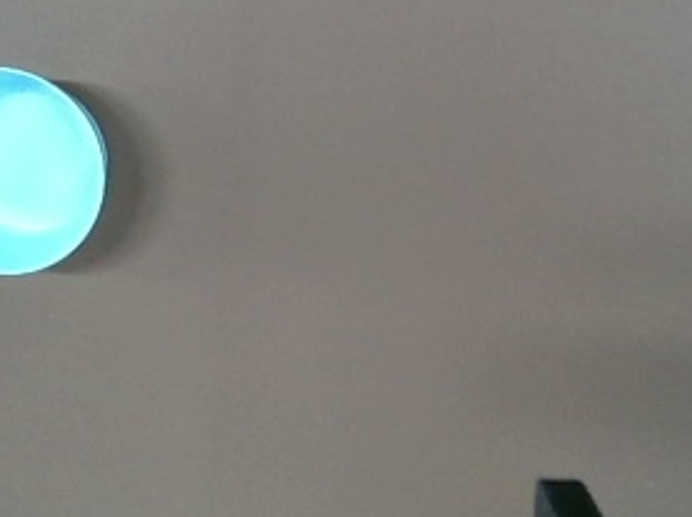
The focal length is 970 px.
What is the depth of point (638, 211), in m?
0.56
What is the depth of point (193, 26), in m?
0.57
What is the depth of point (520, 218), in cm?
56.8
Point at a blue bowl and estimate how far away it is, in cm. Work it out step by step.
Position in the image: (6, 168)
Edges: (3, 68), (3, 273)
Size in pixels = 273 - 68 = 205 px
Actual size ≈ 11.8 cm
Depth = focal length × actual size / size in pixels = 970 × 11.8 / 205 = 55.8 cm
